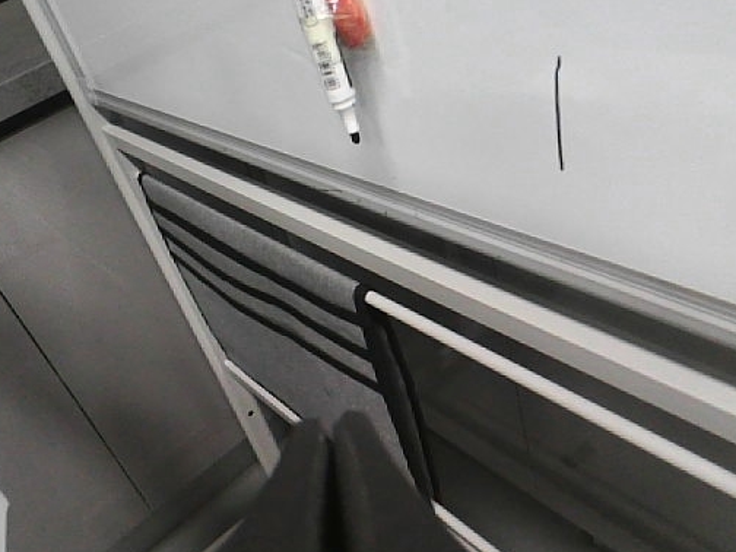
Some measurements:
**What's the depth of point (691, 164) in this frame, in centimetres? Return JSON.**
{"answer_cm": 25.4}

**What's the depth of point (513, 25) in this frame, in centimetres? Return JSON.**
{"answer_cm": 27.9}

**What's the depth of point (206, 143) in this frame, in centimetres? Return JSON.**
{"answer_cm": 58.4}

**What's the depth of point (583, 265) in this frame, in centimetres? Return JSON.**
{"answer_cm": 32.2}

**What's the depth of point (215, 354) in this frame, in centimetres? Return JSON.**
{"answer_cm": 99.7}

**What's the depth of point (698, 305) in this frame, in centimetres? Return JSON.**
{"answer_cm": 28.3}

